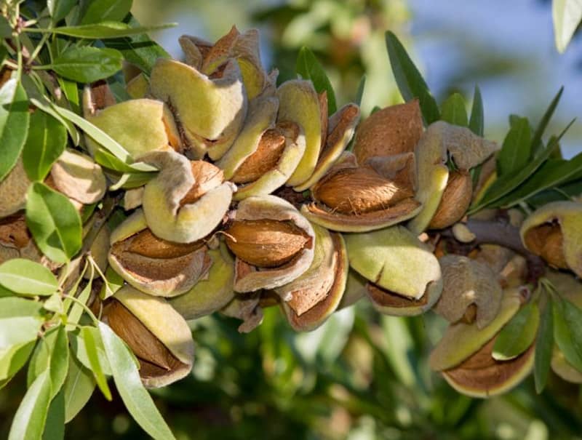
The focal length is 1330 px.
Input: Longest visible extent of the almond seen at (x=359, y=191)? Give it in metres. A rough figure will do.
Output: Roughly 0.03 m at its longest.
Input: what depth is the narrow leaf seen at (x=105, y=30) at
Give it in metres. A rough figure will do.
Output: The camera is 0.41 m from the narrow leaf seen at (x=105, y=30).
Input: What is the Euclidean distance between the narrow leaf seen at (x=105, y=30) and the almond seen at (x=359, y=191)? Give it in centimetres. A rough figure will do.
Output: Around 10 cm, point to point.
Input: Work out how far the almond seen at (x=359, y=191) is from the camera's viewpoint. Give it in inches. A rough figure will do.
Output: 17 in.
